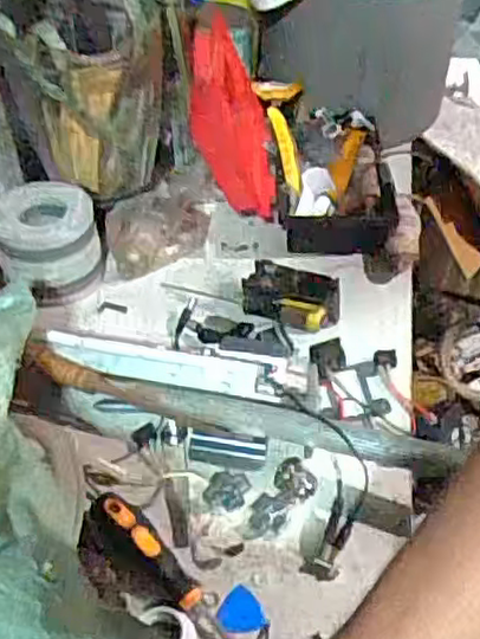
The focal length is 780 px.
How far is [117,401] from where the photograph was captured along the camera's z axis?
0.674 meters

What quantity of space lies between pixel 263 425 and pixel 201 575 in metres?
0.124

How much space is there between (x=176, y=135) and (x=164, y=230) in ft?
0.331

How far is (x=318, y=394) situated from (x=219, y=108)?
34.5cm

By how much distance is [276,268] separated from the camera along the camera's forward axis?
76.9 centimetres

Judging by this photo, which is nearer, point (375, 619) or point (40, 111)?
point (375, 619)

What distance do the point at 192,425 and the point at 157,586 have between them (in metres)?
0.137

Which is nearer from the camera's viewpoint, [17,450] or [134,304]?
[17,450]

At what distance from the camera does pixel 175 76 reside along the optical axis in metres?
0.814

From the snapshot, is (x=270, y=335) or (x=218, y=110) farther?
(x=218, y=110)

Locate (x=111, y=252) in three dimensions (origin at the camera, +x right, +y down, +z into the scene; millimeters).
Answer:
(-126, -66, 795)

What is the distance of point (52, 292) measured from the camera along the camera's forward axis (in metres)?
0.767

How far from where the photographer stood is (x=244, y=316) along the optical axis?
757 mm

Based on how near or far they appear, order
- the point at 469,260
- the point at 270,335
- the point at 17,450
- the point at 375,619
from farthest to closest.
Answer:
the point at 469,260 → the point at 270,335 → the point at 17,450 → the point at 375,619

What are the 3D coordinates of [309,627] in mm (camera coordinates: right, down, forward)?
(49, 218, 546)

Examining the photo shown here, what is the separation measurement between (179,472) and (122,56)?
0.389 meters

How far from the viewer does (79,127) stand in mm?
765

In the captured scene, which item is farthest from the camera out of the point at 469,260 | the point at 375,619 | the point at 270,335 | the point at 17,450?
the point at 469,260

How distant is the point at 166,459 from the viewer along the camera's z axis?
0.649 metres

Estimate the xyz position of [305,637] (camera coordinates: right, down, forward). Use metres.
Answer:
(0.046, 0.223, 0.542)

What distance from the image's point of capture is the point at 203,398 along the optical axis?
0.641 metres

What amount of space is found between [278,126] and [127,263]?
0.796 feet

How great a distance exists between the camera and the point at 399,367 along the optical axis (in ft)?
2.317
